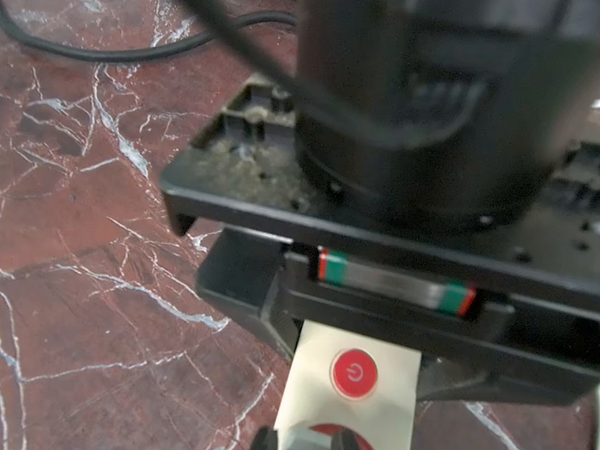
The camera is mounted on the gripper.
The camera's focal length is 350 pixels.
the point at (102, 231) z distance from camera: 19cm.
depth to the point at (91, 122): 23cm.
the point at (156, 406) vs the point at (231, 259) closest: The point at (231, 259).
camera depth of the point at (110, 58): 26cm.
